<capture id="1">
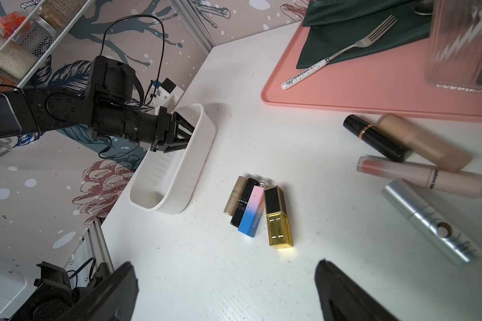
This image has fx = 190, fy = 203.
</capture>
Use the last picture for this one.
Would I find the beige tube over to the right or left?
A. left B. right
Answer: B
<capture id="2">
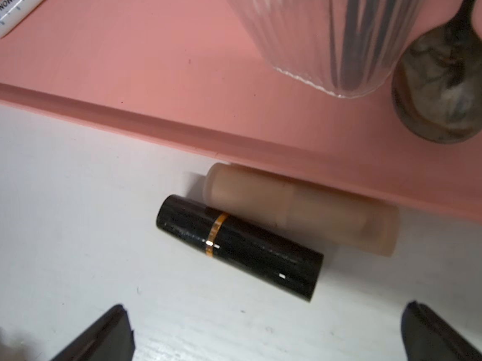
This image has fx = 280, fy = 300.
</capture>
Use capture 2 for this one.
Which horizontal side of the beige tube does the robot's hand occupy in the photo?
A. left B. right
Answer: A
